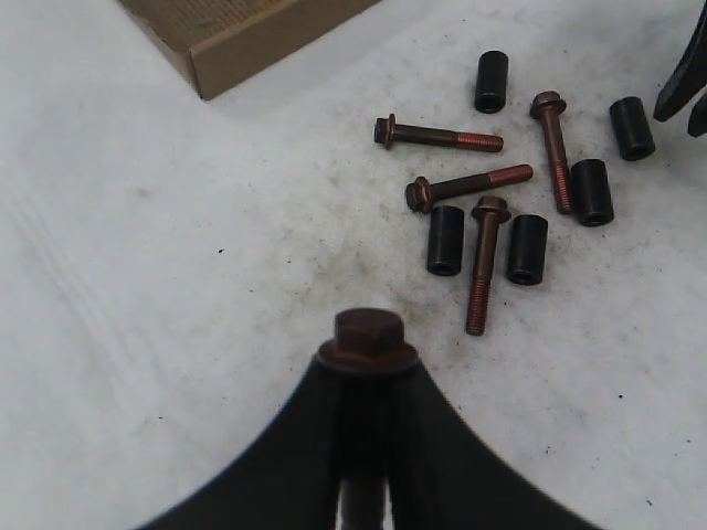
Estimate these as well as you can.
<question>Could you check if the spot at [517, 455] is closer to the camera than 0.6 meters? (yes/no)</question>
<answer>Yes</answer>
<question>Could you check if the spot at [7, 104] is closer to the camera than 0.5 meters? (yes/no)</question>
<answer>Yes</answer>
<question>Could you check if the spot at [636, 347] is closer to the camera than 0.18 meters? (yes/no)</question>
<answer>No</answer>
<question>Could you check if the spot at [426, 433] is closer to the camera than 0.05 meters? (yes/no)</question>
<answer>No</answer>
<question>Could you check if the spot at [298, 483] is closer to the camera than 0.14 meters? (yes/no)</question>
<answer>Yes</answer>
